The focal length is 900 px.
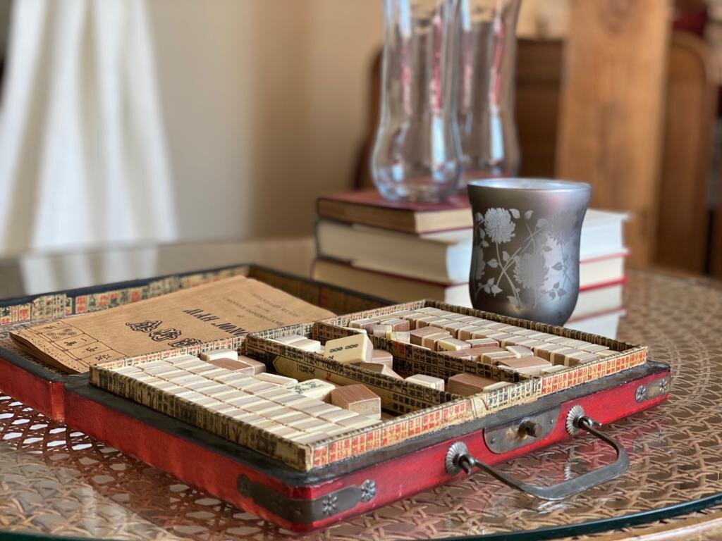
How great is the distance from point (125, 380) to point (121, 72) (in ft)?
5.51

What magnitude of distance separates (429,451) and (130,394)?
0.16 m

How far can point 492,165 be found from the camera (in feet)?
3.47

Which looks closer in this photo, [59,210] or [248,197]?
[59,210]

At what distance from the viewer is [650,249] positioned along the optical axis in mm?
2311

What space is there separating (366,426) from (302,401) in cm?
5

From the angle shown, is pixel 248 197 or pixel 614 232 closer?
pixel 614 232

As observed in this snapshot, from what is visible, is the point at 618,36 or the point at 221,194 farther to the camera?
the point at 221,194

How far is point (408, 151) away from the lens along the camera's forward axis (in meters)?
0.92

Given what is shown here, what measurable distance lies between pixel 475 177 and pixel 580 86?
3.87ft

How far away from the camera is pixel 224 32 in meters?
2.49

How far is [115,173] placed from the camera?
200cm

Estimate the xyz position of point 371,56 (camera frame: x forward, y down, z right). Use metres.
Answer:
(2.89, -0.69, 0.03)

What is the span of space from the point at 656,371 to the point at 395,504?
220 millimetres

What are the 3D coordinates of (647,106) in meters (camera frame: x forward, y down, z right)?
(2.12, -0.39, 0.68)

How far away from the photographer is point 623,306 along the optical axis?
0.93 metres

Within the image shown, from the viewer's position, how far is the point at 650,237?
91.1 inches

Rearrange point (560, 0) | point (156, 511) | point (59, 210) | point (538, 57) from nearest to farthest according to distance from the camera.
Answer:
point (156, 511), point (59, 210), point (538, 57), point (560, 0)

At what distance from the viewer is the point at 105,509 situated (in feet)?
1.39

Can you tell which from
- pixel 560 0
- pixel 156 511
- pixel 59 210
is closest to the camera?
pixel 156 511

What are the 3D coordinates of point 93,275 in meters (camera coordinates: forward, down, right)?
(1.05, 0.01, -0.31)

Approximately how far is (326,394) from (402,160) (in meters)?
0.49

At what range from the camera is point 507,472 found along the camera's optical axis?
47cm
